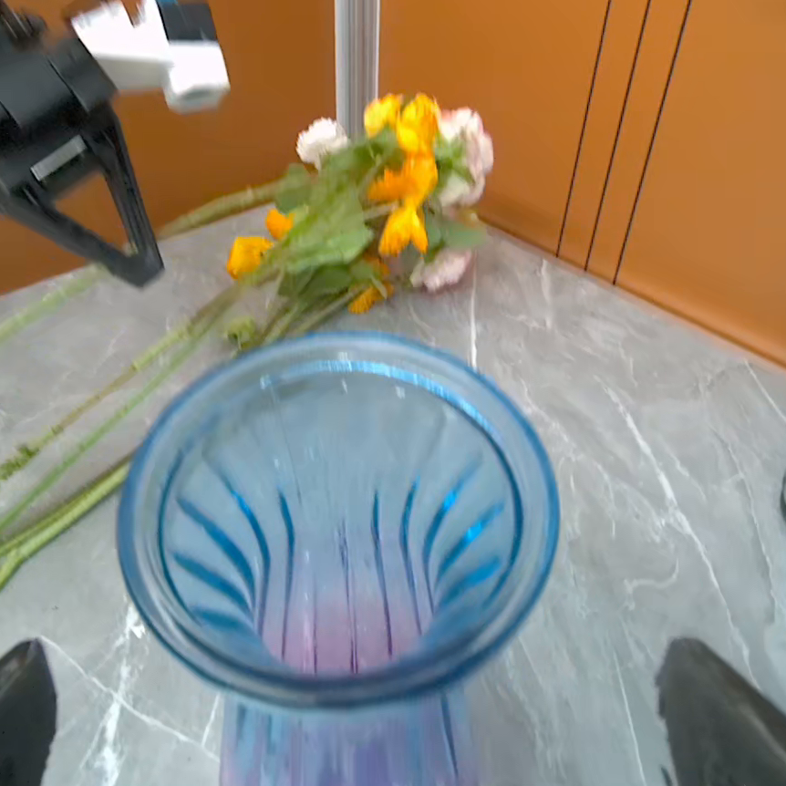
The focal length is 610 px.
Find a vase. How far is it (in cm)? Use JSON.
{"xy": [276, 464], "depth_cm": 18.0}
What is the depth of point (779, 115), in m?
0.504
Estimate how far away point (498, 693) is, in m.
0.320
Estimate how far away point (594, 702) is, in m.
0.318
